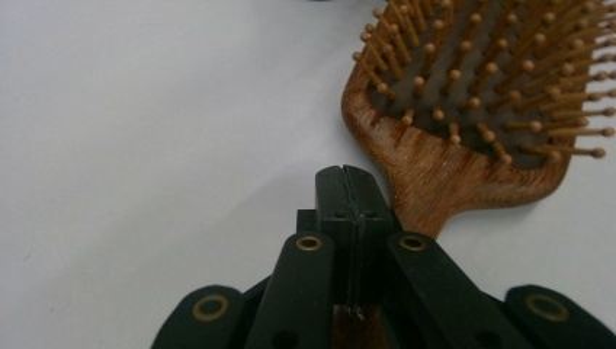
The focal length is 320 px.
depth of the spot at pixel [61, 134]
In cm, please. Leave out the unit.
12.9
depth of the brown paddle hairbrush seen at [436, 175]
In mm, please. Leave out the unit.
95
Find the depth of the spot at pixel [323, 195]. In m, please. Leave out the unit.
0.082
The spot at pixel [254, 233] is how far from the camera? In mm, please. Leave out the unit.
113
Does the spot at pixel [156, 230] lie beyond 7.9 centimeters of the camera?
Yep.
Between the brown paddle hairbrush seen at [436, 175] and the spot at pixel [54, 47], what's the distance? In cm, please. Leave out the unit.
17.6
